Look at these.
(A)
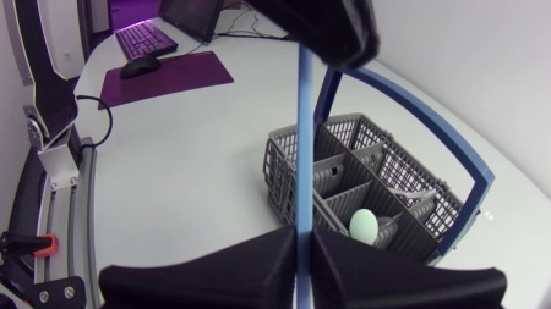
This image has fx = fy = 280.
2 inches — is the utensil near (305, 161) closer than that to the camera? No.
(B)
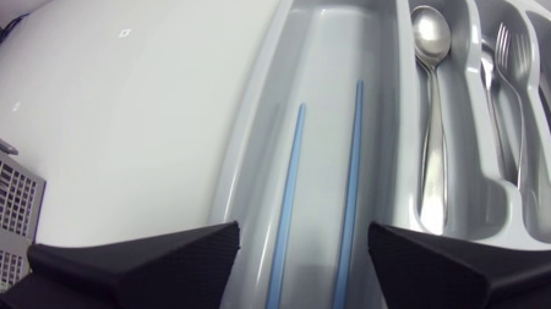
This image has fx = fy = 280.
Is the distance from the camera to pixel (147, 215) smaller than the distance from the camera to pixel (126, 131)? Yes.
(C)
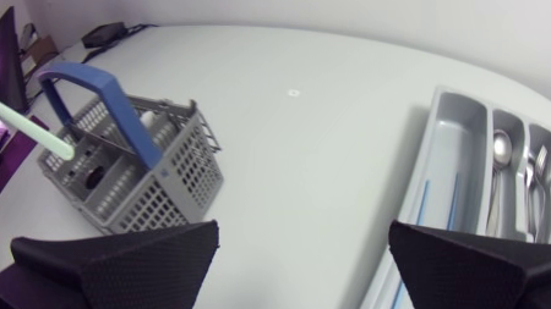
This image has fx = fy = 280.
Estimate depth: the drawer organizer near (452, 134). The depth is 13.9 inches.
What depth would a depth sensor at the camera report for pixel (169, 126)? 12.1 inches from the camera.
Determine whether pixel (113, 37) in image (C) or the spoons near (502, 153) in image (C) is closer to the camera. The nearer one is the spoons near (502, 153) in image (C).
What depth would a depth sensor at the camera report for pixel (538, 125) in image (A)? 17.6 inches.
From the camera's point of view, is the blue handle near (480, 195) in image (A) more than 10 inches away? No.
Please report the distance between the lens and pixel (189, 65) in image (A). Close to 29.6 inches.
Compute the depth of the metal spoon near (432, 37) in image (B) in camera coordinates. Around 7.7 inches.
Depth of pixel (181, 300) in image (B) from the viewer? Close to 2.6 inches.
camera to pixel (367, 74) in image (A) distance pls 9.8 inches from the camera.
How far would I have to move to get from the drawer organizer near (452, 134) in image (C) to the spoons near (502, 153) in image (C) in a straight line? That's roughly 3.3 inches.
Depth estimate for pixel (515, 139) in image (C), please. 11.4 inches or so.
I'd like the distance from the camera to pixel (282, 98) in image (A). The camera is 25.0 inches from pixel (282, 98) in image (A).
